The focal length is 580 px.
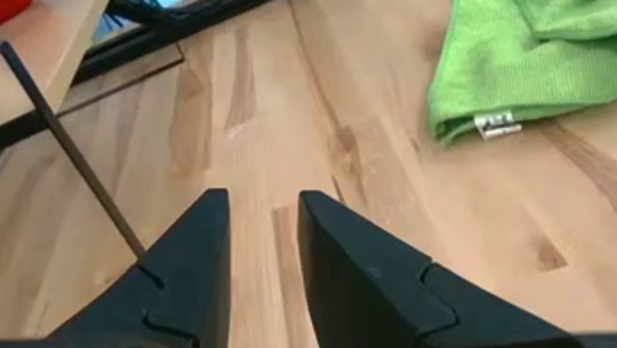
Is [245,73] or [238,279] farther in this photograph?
[245,73]

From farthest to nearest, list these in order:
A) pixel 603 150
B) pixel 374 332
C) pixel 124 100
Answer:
pixel 124 100, pixel 603 150, pixel 374 332

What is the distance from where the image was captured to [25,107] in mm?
255

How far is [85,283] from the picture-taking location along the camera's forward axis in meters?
0.385

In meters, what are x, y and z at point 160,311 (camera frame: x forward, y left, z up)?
(0.062, 0.016, -0.015)

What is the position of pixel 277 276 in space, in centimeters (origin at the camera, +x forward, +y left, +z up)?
(33.0, 1.9, -5.6)

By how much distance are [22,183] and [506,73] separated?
455mm

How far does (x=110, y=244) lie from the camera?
41.2cm

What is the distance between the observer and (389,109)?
0.423 metres

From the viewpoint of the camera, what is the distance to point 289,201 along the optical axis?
0.379 meters

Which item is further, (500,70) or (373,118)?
(373,118)

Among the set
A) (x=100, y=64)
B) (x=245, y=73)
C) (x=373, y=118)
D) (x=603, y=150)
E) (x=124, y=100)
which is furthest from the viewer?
(x=100, y=64)

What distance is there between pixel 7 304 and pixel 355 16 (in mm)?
404

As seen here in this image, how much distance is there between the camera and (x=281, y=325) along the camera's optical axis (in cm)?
30.1

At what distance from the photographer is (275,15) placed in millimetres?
669

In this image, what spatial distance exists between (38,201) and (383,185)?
0.331 metres

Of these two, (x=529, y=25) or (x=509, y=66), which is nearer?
(x=509, y=66)

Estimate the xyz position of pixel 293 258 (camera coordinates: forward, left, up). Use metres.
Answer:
(0.336, 0.010, -0.047)

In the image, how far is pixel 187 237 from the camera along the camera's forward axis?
8.2cm

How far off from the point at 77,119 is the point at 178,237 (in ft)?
2.013

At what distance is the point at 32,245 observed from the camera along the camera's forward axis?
0.448 m

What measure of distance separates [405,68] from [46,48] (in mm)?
268

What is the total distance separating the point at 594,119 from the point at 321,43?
27.4cm
